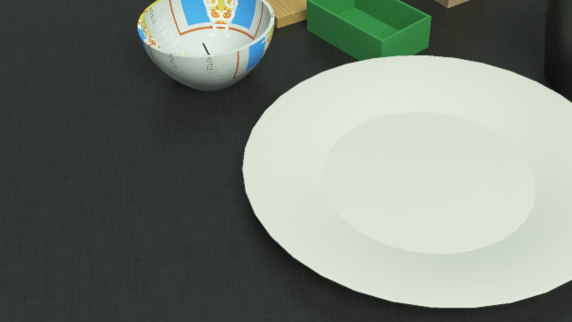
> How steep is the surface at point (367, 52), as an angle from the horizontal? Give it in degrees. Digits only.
90
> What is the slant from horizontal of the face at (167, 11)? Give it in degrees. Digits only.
76
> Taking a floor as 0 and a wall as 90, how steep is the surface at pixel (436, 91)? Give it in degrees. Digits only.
18
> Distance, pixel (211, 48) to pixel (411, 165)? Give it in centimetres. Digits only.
18.7
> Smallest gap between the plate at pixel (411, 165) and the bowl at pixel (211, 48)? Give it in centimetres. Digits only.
3.2
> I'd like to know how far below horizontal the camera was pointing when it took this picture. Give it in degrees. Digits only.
41
